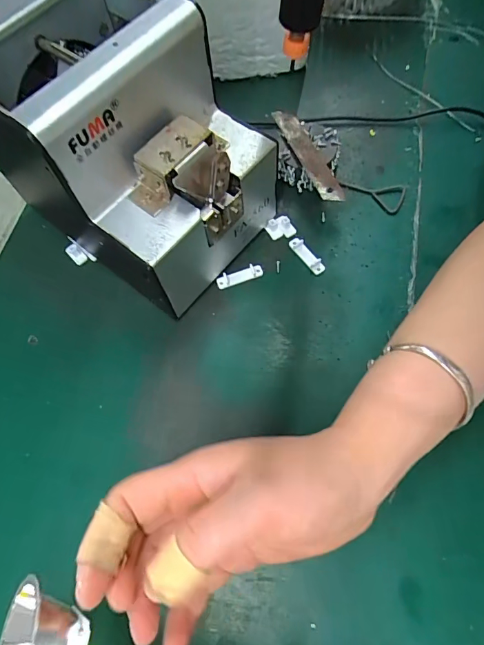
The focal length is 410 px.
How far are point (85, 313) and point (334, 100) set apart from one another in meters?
0.297

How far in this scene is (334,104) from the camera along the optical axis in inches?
15.18

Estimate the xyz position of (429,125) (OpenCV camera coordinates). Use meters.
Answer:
(0.164, -0.172, 0.360)

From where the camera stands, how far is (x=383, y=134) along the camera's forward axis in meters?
0.374

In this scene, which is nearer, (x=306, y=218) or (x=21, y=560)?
(x=21, y=560)

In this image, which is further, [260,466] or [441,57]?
[441,57]

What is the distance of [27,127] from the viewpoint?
0.199m

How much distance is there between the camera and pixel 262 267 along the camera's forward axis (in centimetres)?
32.7

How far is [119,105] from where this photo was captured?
222 millimetres

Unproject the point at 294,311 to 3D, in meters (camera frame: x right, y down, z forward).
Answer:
(0.040, -0.009, 0.318)

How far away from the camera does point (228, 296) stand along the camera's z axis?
0.323 meters

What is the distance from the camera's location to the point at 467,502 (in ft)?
0.829

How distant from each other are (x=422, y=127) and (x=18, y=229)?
363 millimetres

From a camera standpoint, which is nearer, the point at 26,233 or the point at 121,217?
the point at 121,217

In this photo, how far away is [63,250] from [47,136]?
0.154 metres

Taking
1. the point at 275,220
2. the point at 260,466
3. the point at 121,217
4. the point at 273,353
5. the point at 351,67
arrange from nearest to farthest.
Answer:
the point at 260,466, the point at 121,217, the point at 273,353, the point at 275,220, the point at 351,67

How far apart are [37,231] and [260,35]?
25.9 cm

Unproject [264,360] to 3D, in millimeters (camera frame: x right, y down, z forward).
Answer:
(16, 27, 301)

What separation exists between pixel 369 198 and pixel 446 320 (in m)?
0.156

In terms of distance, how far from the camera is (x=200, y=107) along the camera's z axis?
10.91 inches

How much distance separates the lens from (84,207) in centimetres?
24.5

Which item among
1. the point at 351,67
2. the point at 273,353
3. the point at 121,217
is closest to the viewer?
the point at 121,217

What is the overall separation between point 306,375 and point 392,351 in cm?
7.7
